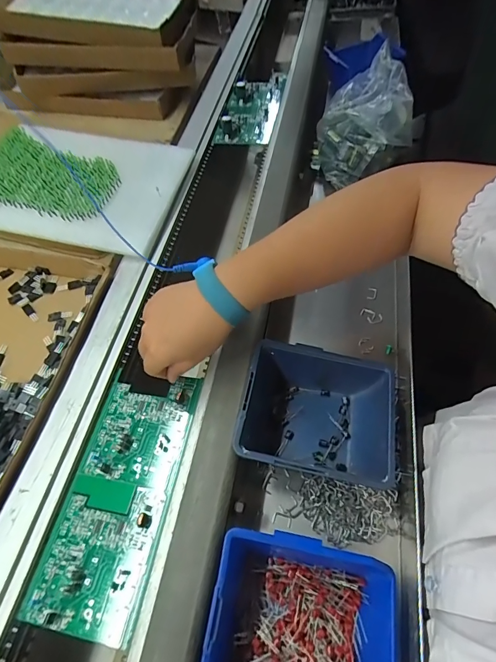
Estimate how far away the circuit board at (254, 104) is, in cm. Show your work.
Edge pixels: (274, 72), (252, 144)
True span: about 12.7 cm
Apparent span = sqrt((274 - 252)^2 + (144 - 72)^2) = 75 px
Focal length: about 380 px
Depth = focal length * true span / apparent span = 380 * 12.7 / 75 = 64.3 cm
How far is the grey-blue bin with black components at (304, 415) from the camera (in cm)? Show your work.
Edge pixels: (243, 396), (395, 430)
True span: about 15.3 cm
Apparent span = sqrt((395 - 243)^2 + (430 - 396)^2) = 156 px
Depth = focal length * true span / apparent span = 380 * 15.3 / 156 = 37.3 cm
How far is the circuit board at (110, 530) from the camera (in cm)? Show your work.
Edge pixels: (183, 378), (107, 646)
True span: about 25.0 cm
Apparent span = sqrt((183 - 107)^2 + (646 - 378)^2) = 279 px
Depth = focal length * true span / apparent span = 380 * 25.0 / 279 = 34.1 cm
